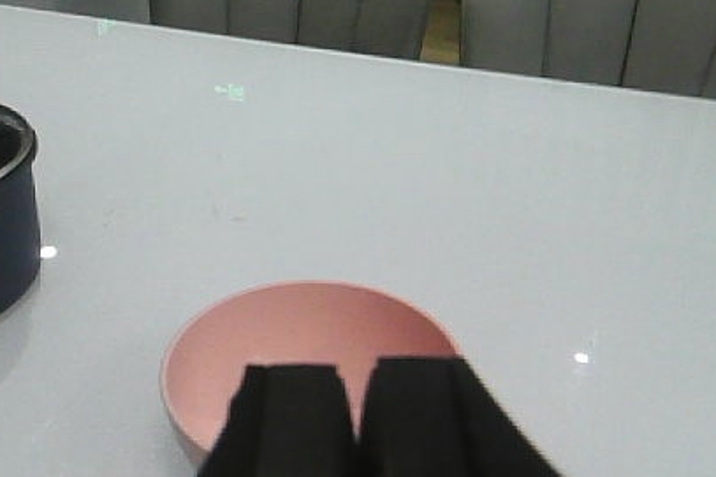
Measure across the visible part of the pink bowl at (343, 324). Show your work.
True size ≈ 13.6 cm
Edge pixels: (163, 392), (436, 322)
Apparent size = √((436 − 163)² + (392 − 322)²) = 282 px
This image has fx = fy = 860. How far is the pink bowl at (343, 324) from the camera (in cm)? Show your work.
Depth = focal length × true size / apparent size = 860 × 13.6 / 282 = 41.5 cm
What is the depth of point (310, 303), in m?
0.449
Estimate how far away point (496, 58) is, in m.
1.258
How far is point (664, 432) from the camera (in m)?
0.443
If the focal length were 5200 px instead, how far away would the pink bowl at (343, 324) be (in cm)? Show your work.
Depth = focal length × true size / apparent size = 5200 × 13.6 / 282 = 250.8 cm
